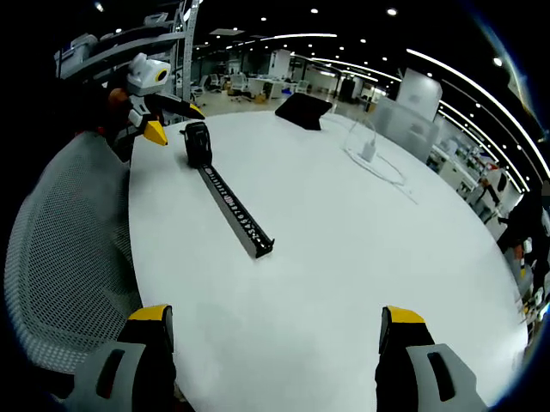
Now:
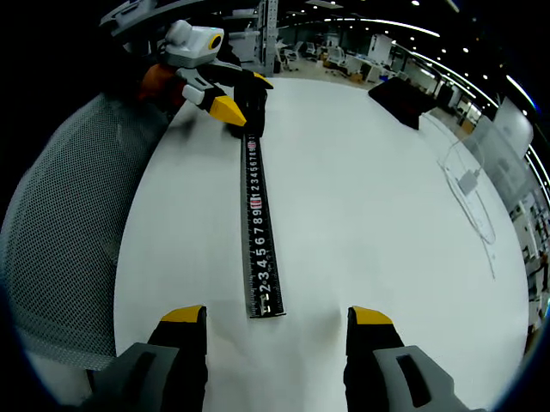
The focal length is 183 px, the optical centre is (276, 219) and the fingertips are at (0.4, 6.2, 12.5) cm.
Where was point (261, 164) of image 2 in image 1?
[222, 180]
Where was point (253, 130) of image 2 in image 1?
[205, 163]
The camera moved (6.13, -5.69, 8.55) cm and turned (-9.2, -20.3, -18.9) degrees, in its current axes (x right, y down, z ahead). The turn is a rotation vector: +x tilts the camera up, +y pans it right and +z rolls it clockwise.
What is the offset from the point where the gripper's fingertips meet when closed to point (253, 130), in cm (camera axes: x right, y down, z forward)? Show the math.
Match in image 1: (205, 163)
Lens distortion: too large to triangulate
Depth ≈ 24.1 cm
Right of the camera ≈ -3.4 cm
Down from the camera ≈ -12.9 cm
Offset = (right, down, depth) - fingertips = (-3.4, -12.9, 24.1) - (0.4, 6.2, 12.5) = (-3.8, -19.1, 11.6) cm
Between the fingers? no
